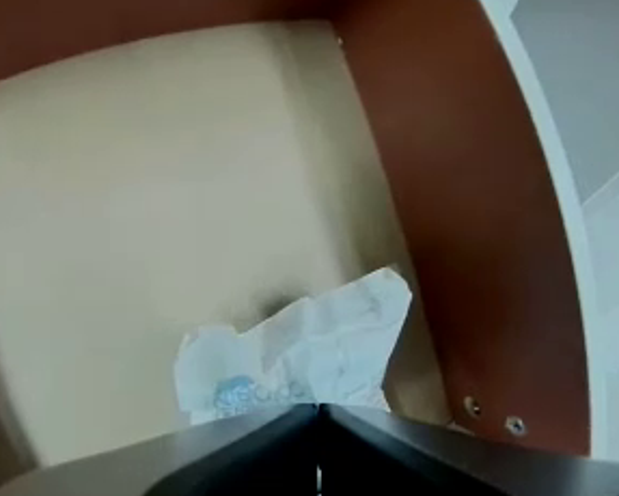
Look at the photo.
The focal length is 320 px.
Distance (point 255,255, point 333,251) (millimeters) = 42
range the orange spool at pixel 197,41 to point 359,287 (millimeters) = not in view
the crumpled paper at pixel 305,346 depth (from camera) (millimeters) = 118
